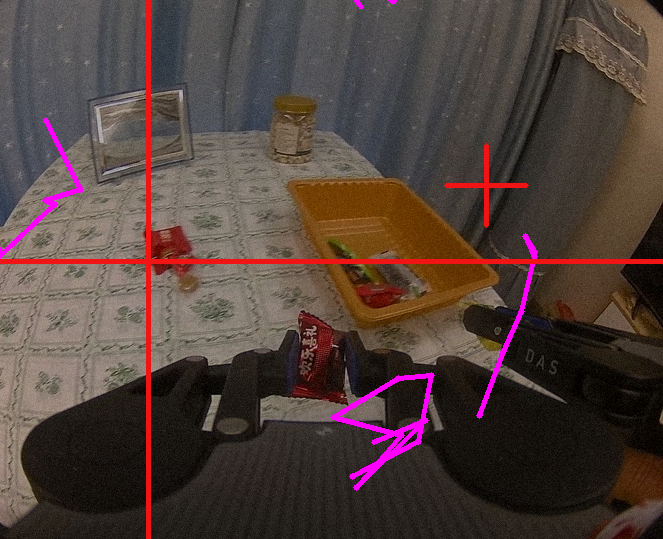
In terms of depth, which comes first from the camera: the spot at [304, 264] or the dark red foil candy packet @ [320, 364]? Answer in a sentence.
That's the dark red foil candy packet @ [320, 364].
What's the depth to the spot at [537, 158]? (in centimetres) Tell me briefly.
100.8 cm or so.
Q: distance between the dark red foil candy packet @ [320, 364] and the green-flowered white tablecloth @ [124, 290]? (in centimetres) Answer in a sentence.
They're about 31.4 cm apart.
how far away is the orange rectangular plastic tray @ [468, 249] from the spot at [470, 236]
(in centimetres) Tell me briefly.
About 118.6 cm, straight-line.
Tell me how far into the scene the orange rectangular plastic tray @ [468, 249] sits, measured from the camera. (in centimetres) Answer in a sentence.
The camera is 39.9 cm from the orange rectangular plastic tray @ [468, 249].
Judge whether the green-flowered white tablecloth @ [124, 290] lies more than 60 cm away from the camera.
no
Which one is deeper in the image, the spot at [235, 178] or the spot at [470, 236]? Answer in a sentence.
The spot at [470, 236] is further away.
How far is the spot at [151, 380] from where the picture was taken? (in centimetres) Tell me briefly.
Maybe 7.7 cm.
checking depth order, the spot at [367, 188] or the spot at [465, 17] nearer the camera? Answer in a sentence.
The closer one is the spot at [367, 188].
